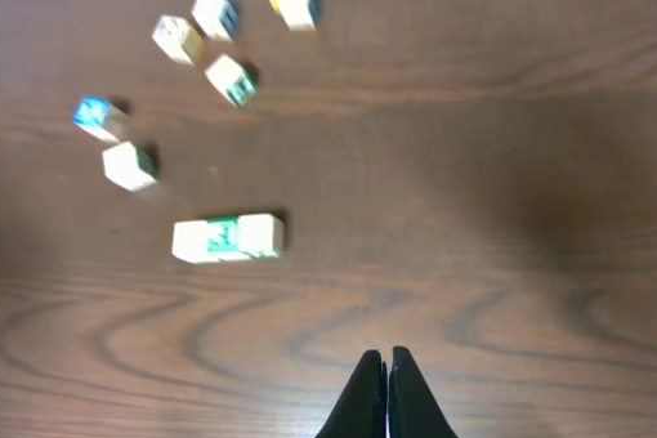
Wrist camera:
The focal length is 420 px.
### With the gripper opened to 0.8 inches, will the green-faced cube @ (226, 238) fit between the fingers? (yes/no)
No

